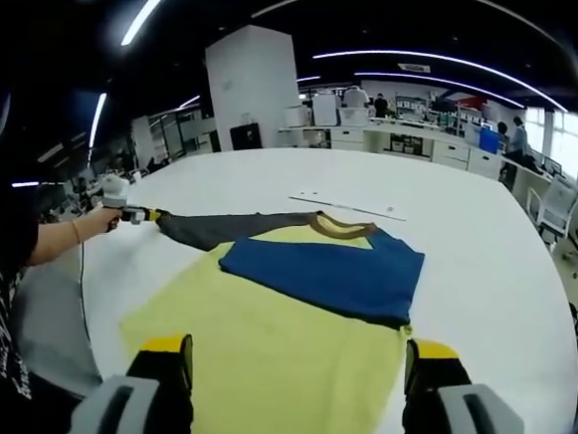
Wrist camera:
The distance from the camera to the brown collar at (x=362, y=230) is 36.9cm.
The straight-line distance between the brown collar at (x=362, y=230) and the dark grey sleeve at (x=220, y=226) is 30.0cm.
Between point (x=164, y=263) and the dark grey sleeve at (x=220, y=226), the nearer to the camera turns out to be point (x=164, y=263).
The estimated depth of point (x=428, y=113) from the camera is 425.5cm.
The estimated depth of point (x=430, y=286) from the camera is 23.8cm.
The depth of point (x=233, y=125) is 287.4cm.
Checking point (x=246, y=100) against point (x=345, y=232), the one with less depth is point (x=345, y=232).
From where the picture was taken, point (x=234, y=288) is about 29.0cm away.
